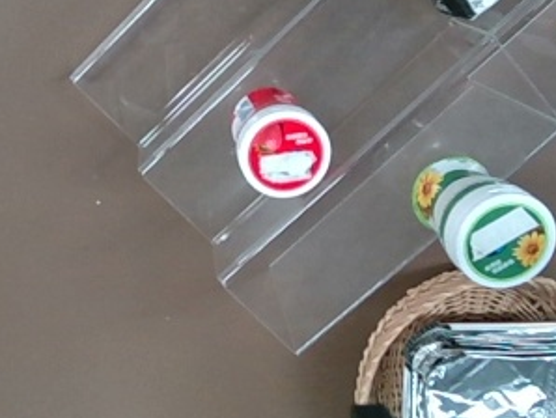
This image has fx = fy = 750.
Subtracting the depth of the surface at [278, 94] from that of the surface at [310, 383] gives 0.25 m.
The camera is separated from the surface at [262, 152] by 0.40 m.
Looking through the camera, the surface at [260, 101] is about 0.43 m away.
